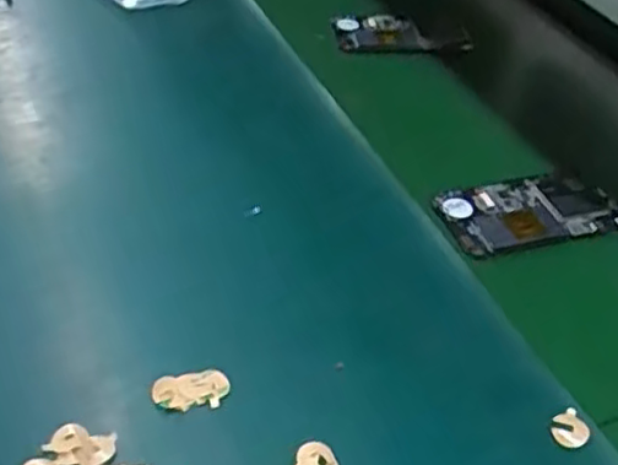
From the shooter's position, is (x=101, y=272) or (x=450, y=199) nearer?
(x=101, y=272)

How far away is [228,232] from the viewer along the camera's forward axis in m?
0.501

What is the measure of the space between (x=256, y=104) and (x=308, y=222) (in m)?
0.131

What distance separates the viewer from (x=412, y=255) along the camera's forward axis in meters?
0.477

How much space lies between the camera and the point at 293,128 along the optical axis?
56.2 centimetres

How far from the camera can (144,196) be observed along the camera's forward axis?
52.0 centimetres

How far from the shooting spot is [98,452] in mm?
365

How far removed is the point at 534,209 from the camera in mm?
529

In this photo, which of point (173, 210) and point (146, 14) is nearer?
point (173, 210)

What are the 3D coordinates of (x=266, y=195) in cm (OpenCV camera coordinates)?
(-2.8, -2.4, 52.3)

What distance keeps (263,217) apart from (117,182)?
0.103 m

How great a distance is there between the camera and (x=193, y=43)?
0.672 metres

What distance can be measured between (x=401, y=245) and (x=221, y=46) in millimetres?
274

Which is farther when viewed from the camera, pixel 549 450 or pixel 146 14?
pixel 146 14

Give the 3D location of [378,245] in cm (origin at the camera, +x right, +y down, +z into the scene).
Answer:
(4.3, 0.8, 48.3)

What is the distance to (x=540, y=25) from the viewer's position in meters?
0.863

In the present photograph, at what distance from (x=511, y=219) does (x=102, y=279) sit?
26.3cm

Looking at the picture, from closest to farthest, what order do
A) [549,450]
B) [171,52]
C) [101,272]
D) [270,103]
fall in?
[549,450]
[101,272]
[270,103]
[171,52]

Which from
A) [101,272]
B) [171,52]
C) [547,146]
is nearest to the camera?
[101,272]

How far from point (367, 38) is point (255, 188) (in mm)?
251

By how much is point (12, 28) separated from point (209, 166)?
25.5 cm

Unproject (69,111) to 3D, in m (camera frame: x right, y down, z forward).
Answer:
(-0.175, -0.089, 0.587)

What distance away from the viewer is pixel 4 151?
0.551 meters
